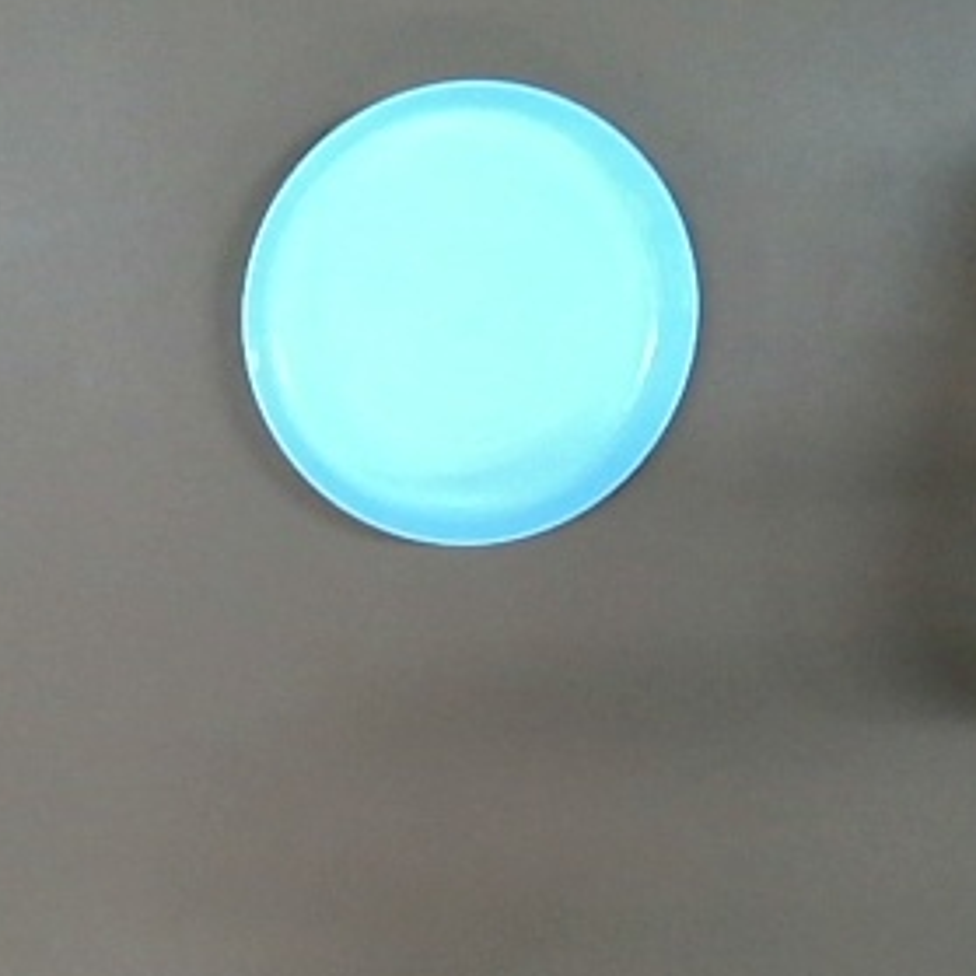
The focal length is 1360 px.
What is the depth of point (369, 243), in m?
0.561
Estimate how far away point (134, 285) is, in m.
0.568
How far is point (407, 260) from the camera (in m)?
0.562
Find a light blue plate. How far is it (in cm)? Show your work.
Position in the image: (470, 302)
Edge pixels: (472, 82), (472, 543)
Apparent span = 543 − 82 = 461 px
Real span ≈ 18.6 cm
Distance from the camera = focal length × real span ÷ apparent span = 1360 × 18.6 ÷ 461 = 54.9 cm
